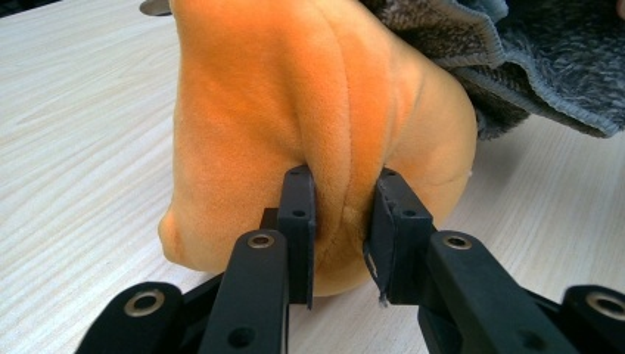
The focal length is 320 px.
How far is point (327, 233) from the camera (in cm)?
9.6
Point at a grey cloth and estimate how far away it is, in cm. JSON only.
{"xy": [529, 52], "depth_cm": 12.8}
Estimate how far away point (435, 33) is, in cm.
10.9
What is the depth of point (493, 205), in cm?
18.9
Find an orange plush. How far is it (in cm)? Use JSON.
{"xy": [308, 92], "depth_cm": 8.7}
